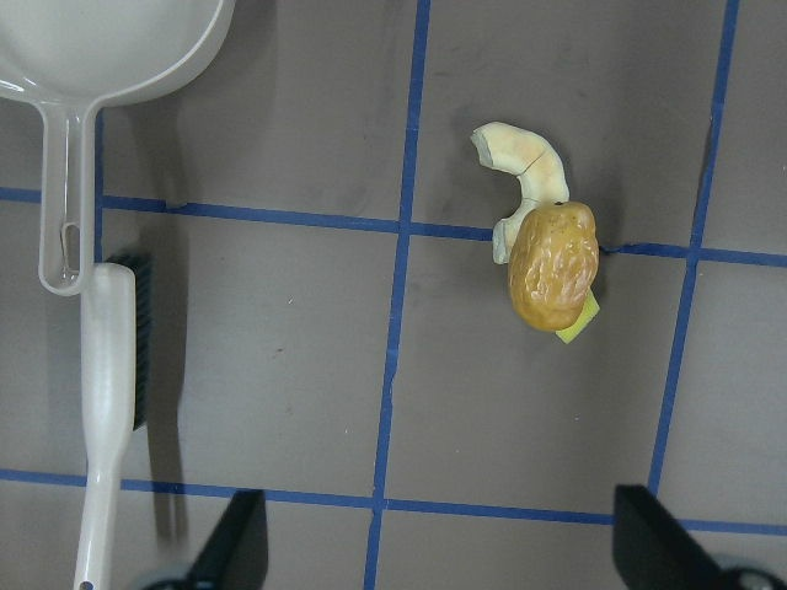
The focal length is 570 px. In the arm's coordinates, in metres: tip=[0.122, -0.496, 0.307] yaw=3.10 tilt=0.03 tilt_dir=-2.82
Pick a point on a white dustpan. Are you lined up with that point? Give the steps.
White dustpan: pixel (75, 55)
Where the gripper would land: (404, 332)
Offset right in the picture ≈ -0.240 m
Offset up in the picture ≈ 0.220 m
Picture right, in the arm's axes = (cos(yaw), sin(yaw)) = (cos(3.10), sin(3.10)) = (-0.999, 0.042)
Picture up, in the arm's axes = (-sin(yaw), cos(yaw)) = (-0.042, -0.999)
Move = offset right × picture right + offset up × picture up = -0.240 × (-0.999, 0.042) + 0.220 × (-0.042, -0.999) = (0.231, -0.230) m
Target = tip + move = (0.122, -0.496) + (0.231, -0.230) = (0.353, -0.726) m
Distance to move = √(0.231² + (-0.230)²) = 0.326 m
Lined up (within 0.02 m)? 0.326 ≥ 0.02, so no
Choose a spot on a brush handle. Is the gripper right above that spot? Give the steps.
Brush handle: pixel (107, 301)
Where the gripper would land: (404, 332)
Offset right in the picture ≈ -0.209 m
Offset up in the picture ≈ 0.038 m
Picture right, in the arm's axes = (cos(yaw), sin(yaw)) = (cos(3.10), sin(3.10)) = (-0.999, 0.042)
Picture up, in the arm's axes = (-sin(yaw), cos(yaw)) = (-0.042, -0.999)
Move = offset right × picture right + offset up × picture up = -0.209 × (-0.999, 0.042) + 0.038 × (-0.042, -0.999) = (0.207, -0.047) m
Target = tip + move = (0.122, -0.496) + (0.207, -0.047) = (0.329, -0.543) m
Distance to move = √(0.207² + (-0.047)²) = 0.212 m
Lined up (within 0.02 m)? 0.212 ≥ 0.02, so no
